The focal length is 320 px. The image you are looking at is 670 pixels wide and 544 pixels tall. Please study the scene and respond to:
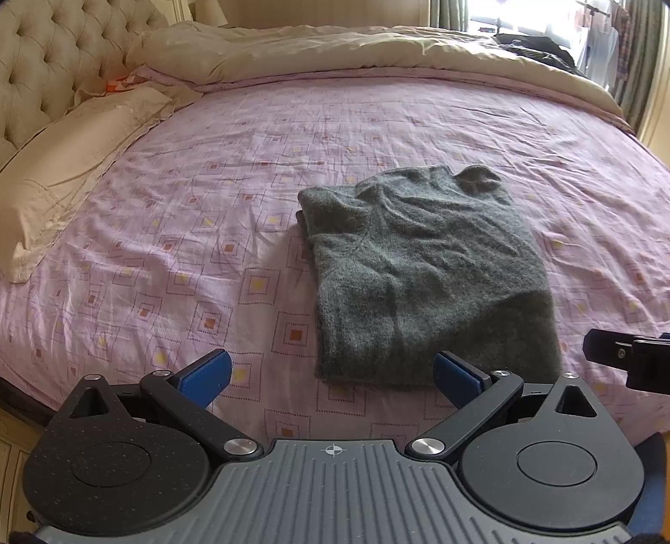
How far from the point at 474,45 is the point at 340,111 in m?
0.659

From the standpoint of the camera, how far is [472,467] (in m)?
0.051

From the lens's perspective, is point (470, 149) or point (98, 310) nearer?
point (98, 310)

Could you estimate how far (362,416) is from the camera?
0.202 meters

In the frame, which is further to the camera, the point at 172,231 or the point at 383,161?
the point at 383,161

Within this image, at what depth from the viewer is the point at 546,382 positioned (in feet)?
0.588

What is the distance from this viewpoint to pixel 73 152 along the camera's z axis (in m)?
0.447

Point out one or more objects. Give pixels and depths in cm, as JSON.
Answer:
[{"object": "pillow", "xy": [68, 175], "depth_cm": 43.3}, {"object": "grey sweater", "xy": [426, 273], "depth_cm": 22.4}, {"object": "pink patterned bedsheet", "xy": [187, 217], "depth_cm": 34.5}]

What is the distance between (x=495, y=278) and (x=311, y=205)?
0.169 metres

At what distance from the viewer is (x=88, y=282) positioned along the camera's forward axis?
11.20 inches

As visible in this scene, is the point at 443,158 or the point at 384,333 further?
the point at 443,158

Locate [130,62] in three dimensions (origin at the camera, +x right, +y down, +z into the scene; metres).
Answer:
(-0.653, -0.679, 0.694)

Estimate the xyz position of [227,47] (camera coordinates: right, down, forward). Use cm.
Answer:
(-35.4, -74.9, 81.5)

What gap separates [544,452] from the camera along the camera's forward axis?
0.049m

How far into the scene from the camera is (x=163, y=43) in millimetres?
667

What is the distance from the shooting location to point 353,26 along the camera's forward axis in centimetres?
173.1

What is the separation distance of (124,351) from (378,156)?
38.1cm

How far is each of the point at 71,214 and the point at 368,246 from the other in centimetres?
51.4
